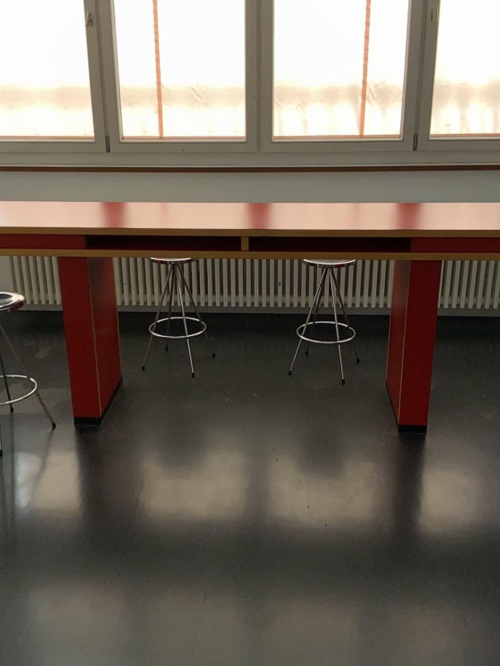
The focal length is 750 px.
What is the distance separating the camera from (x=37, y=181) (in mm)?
4386

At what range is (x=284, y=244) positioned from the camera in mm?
2905

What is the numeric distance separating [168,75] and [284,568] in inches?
117

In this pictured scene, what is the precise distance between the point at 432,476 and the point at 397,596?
0.71 meters

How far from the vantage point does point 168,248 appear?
9.70 feet

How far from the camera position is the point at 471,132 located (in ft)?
14.1

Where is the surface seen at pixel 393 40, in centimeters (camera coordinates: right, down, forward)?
(80, -163, 418)

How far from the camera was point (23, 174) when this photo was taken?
4379 mm

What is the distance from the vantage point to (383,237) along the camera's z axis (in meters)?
2.89

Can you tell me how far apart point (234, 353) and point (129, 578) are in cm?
183

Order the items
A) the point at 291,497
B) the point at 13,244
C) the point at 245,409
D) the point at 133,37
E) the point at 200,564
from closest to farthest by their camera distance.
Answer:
the point at 200,564
the point at 291,497
the point at 13,244
the point at 245,409
the point at 133,37

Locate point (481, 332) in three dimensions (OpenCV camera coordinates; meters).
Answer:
(1.32, 0.00, 4.31)

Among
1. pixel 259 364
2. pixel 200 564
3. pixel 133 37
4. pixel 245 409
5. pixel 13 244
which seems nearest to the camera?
pixel 200 564

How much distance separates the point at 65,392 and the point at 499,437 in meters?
1.94

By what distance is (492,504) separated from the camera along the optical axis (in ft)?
8.87

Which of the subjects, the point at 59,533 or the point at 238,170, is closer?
the point at 59,533

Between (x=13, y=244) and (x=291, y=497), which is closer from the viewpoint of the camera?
(x=291, y=497)

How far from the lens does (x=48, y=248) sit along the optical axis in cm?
297

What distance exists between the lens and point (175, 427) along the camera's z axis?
10.7 feet

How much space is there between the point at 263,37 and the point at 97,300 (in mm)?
1894

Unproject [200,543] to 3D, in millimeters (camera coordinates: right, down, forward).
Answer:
(-167, 701, 2511)

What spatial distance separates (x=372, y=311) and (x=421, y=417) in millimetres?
1417

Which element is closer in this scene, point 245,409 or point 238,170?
point 245,409
